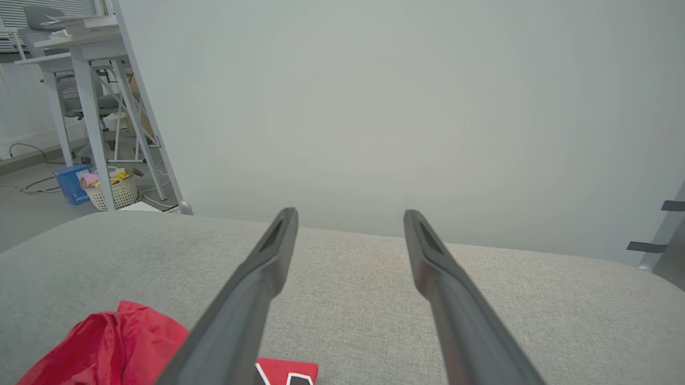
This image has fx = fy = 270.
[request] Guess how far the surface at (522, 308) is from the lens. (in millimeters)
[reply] The camera is 291 millimeters from the surface at (522, 308).
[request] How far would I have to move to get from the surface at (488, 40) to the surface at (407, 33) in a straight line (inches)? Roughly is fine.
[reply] It's about 5 inches.
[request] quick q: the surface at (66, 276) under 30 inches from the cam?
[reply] Yes
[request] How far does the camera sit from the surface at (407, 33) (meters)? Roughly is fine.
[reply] Maybe 0.47 meters.
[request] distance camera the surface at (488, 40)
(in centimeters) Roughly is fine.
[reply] It's about 44 centimeters away.
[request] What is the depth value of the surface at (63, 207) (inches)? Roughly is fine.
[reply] That's 59 inches.
